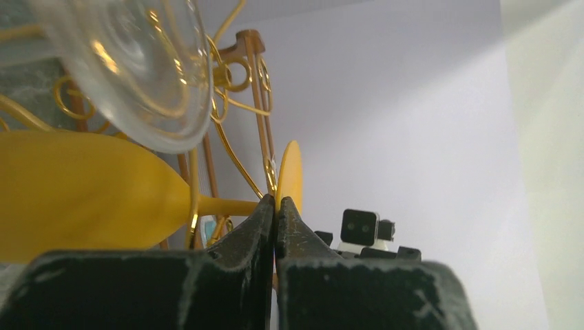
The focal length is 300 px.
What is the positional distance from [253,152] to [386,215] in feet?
1.19

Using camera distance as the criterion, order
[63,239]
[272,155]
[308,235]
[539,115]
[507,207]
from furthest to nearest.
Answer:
[539,115] → [507,207] → [272,155] → [63,239] → [308,235]

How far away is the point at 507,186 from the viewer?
706 millimetres

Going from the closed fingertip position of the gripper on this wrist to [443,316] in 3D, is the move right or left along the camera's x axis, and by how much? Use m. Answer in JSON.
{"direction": "right", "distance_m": 0.022}

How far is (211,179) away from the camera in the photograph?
2.037 ft

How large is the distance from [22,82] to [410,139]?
0.73 meters

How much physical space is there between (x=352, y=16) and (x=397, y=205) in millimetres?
477

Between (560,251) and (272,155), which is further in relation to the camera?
(560,251)

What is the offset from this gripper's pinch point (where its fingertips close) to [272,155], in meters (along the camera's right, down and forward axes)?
(-0.031, -0.041, 0.437)

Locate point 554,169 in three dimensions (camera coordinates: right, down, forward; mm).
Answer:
(692, 7, 771)

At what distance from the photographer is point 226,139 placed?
736mm

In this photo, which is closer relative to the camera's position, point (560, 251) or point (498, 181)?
point (498, 181)

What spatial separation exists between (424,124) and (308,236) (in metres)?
0.71

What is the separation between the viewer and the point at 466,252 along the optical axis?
0.71 metres

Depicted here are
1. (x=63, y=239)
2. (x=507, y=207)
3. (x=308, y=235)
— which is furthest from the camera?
(x=507, y=207)

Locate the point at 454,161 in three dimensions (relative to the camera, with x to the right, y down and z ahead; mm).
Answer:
(395, -14, 713)

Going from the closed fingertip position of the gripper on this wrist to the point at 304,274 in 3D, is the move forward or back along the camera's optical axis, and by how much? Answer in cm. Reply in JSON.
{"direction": "back", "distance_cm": 11.6}

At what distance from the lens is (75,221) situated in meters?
0.14

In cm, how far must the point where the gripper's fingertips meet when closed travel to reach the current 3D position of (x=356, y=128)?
61.1

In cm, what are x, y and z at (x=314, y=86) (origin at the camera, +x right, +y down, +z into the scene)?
(5.7, -19.9, 73.4)

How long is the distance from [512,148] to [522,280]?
0.32 metres

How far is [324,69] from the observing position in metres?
0.73

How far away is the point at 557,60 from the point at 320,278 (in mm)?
1024

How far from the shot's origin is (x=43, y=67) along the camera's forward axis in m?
0.43

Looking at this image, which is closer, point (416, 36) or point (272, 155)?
point (272, 155)

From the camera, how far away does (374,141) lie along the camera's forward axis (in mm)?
724

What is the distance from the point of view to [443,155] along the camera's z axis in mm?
714
